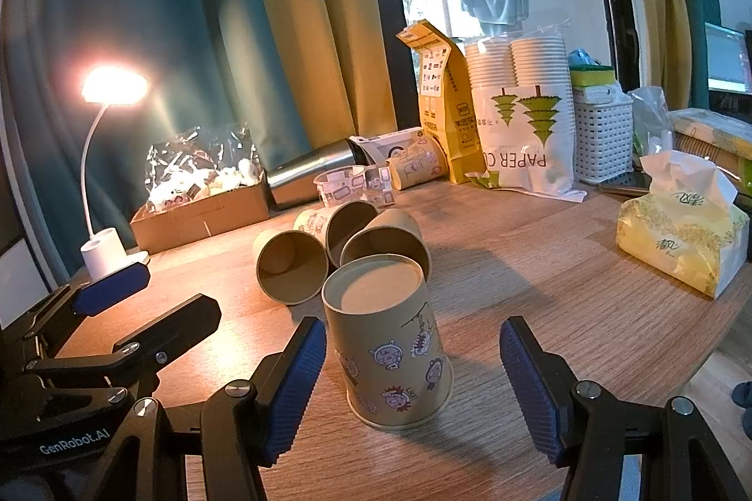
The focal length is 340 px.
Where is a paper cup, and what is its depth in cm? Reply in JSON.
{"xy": [385, 342], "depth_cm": 15.3}
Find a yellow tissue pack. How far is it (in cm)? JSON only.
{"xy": [690, 235], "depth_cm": 21.6}
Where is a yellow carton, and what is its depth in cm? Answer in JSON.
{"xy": [443, 82], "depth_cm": 45.9}
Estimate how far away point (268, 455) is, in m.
0.063
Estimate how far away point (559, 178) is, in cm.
40.7
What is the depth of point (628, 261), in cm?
26.9
